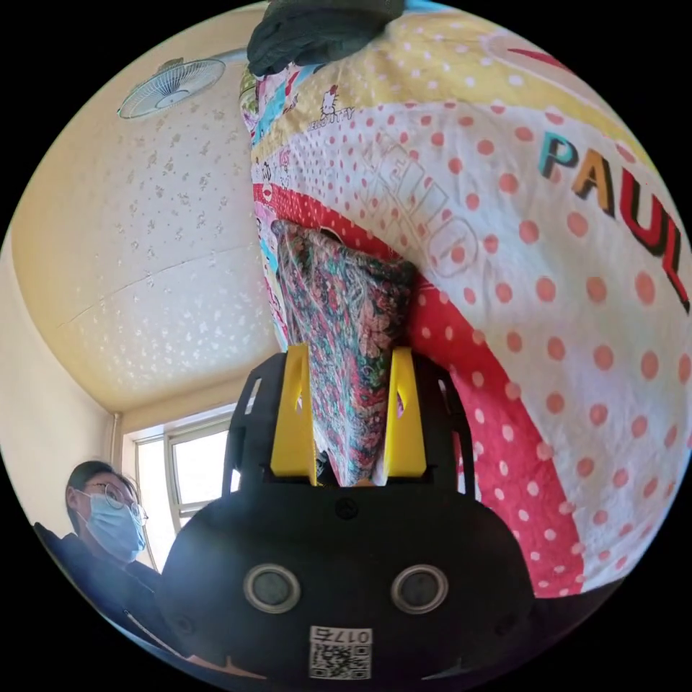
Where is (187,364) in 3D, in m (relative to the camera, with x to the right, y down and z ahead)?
(-1.380, 0.093, 1.410)

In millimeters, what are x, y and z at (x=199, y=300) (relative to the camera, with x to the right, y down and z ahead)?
(-1011, -357, 1130)

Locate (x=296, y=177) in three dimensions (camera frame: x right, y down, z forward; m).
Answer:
(-0.077, -0.265, 0.230)

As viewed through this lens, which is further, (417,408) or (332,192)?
(332,192)

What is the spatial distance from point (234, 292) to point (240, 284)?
0.07 meters

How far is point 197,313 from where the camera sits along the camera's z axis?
118.4 centimetres

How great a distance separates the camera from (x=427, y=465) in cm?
6.1

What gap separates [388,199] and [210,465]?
6.998 feet

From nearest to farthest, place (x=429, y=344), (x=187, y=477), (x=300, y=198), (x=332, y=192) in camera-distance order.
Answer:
(x=429, y=344)
(x=332, y=192)
(x=300, y=198)
(x=187, y=477)

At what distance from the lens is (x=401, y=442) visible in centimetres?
6.8

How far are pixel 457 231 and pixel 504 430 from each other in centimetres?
9.2

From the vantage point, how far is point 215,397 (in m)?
1.62

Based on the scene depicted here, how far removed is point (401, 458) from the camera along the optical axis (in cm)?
6.3

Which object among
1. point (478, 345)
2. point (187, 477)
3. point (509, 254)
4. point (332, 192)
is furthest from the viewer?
point (187, 477)

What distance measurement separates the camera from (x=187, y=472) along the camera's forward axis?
1335 millimetres

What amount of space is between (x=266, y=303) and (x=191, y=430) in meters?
1.44

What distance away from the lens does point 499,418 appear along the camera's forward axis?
7.5 cm

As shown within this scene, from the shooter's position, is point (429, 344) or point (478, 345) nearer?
point (478, 345)

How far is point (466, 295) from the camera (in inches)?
3.09

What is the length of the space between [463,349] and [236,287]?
1443 millimetres

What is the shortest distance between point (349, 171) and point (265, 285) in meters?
1.33

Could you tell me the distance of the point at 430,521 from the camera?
40mm

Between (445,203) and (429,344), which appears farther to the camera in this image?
(429,344)
